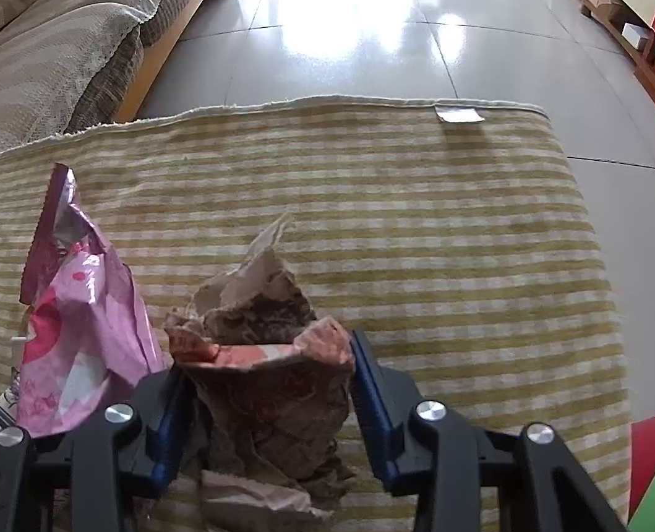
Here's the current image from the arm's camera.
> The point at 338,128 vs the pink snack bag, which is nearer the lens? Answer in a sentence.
Of the two, the point at 338,128 and the pink snack bag, the one nearest the camera is the pink snack bag.
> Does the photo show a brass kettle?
no
